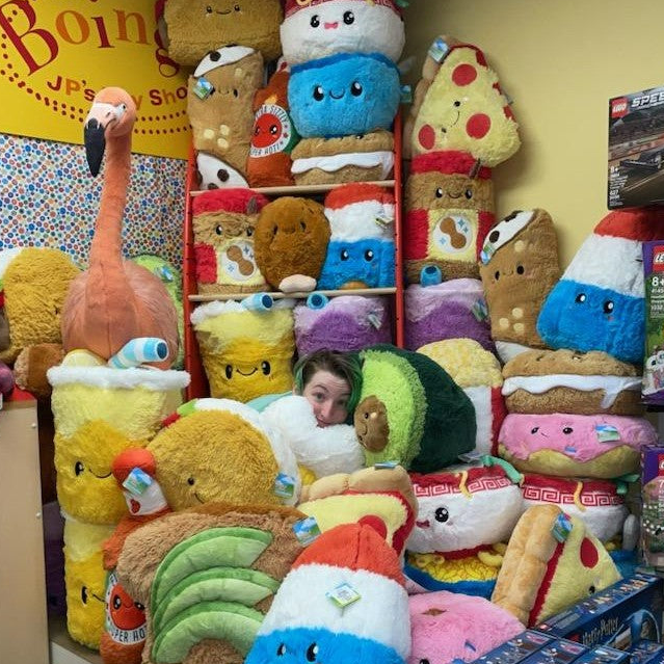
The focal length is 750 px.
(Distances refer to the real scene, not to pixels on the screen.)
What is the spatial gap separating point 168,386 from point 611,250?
1.26 metres

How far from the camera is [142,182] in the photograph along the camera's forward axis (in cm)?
277

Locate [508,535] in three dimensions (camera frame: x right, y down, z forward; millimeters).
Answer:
(477, 549, 2028)

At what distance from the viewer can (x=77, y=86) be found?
2.60 m

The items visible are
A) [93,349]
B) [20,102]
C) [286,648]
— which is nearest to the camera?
[286,648]

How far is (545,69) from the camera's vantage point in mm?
2565

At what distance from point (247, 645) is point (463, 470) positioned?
81 centimetres

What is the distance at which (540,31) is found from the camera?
8.42 feet

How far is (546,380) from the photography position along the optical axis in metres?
2.16

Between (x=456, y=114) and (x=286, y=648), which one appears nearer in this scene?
(x=286, y=648)

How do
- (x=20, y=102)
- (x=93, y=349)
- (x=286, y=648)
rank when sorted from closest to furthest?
1. (x=286, y=648)
2. (x=93, y=349)
3. (x=20, y=102)

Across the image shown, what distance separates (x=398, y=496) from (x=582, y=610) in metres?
0.46

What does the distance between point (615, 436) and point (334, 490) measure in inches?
31.1

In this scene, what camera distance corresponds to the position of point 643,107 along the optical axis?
70.2 inches

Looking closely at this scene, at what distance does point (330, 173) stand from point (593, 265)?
96 cm

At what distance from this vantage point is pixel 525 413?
2.22 meters

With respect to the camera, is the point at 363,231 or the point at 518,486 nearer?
the point at 518,486

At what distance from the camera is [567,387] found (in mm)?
2118

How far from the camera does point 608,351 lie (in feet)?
6.93

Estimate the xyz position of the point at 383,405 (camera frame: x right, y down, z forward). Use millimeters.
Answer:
(137, 194, 1972)

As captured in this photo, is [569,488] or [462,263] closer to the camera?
[569,488]

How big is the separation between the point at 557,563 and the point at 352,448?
0.58 m

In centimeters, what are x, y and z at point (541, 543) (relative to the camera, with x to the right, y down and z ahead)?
(48, 48, 172)
